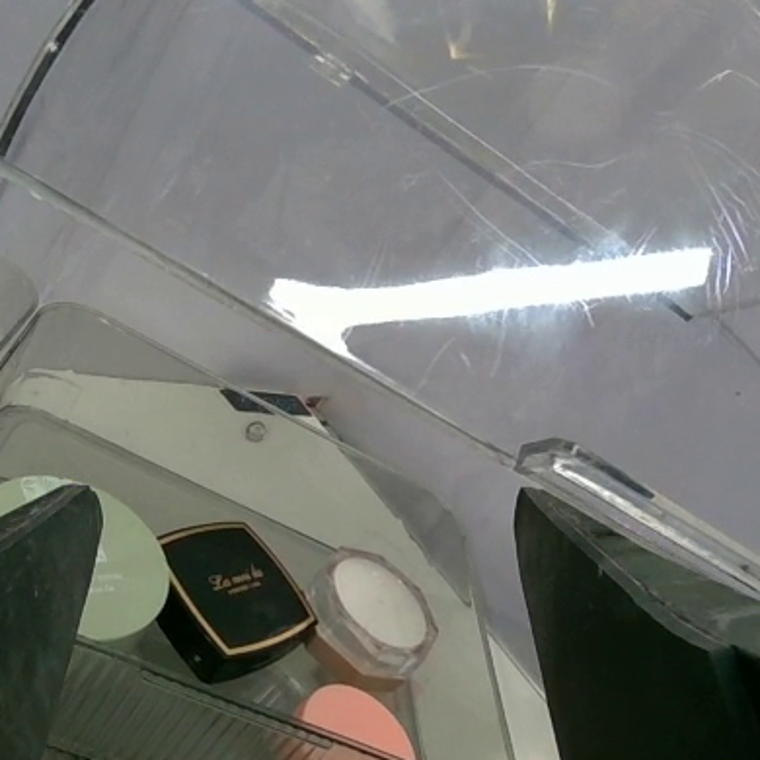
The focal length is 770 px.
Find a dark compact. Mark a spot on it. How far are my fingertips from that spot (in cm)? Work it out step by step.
Where the fingertips would meet: at (302, 504), depth ≈ 14.9 cm
Dark compact: at (234, 614), depth ≈ 31.5 cm
Forward = object depth - fingertip depth = 31.5 - 14.9 = 16.6 cm
Right of the fingertips ≈ -3.4 cm
Down from the fingertips ≈ 6.4 cm
Straight-line distance = √(forward² + right² + down²) = √(16.6² + (-3.4)² + 6.4²) = 18.1 cm
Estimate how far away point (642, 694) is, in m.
0.09
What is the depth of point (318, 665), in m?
0.34
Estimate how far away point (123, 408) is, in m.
0.38
